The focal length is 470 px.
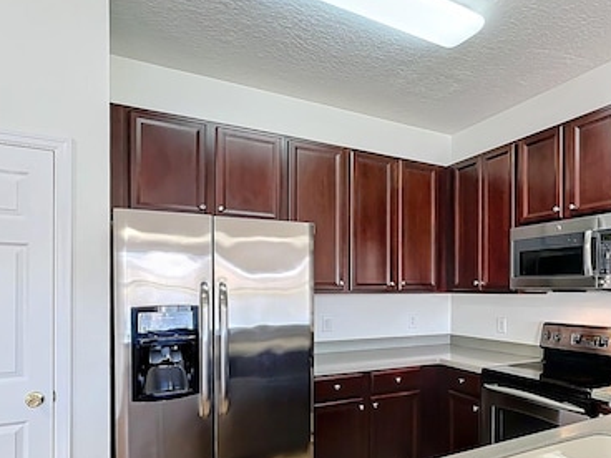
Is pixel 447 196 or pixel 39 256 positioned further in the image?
pixel 447 196

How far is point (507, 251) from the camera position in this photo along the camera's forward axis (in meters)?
2.81

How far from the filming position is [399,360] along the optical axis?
2.93 m

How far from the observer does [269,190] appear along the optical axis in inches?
118

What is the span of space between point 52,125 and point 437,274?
2.44m

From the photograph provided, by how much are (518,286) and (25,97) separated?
2.54 m

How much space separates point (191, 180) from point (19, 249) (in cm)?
96

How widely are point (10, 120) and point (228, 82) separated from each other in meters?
1.34

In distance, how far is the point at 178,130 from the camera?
2.84 meters

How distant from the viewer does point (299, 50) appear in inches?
106

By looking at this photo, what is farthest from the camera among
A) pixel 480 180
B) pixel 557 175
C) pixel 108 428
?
pixel 480 180

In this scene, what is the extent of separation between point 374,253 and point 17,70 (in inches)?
79.8

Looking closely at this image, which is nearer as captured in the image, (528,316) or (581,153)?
(581,153)

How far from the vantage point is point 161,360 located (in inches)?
86.4

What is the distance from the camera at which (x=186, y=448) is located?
2167 mm

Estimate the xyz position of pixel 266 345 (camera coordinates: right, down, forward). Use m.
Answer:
(-0.18, 0.60, 2.36)

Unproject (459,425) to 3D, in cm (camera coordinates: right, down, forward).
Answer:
(95, 122, 265)

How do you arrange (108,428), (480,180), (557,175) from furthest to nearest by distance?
(480,180)
(557,175)
(108,428)

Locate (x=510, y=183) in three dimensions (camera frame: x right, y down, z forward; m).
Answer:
(1.31, -0.29, 2.84)

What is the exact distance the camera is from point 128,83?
3.01m

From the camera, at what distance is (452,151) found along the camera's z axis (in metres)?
3.88

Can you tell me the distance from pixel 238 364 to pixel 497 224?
1839 millimetres
